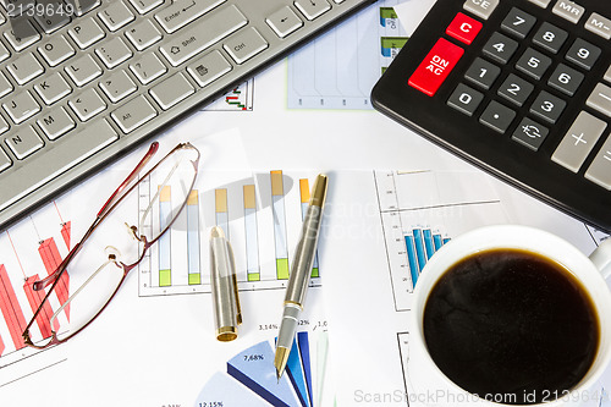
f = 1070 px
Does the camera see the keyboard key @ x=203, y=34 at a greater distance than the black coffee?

Yes

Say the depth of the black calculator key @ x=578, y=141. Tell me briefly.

The depth of the black calculator key @ x=578, y=141 is 20.8 inches.

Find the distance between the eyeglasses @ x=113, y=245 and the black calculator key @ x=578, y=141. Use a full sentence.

A straight line from the eyeglasses @ x=113, y=245 to the black calculator key @ x=578, y=141 would be 9.4 inches long.

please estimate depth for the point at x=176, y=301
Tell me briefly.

The depth of the point at x=176, y=301 is 20.8 inches.

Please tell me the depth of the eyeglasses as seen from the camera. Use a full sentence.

The eyeglasses have a depth from the camera of 21.5 inches.

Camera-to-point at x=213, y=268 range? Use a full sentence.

The point at x=213, y=268 lies at roughly 20.9 inches from the camera.

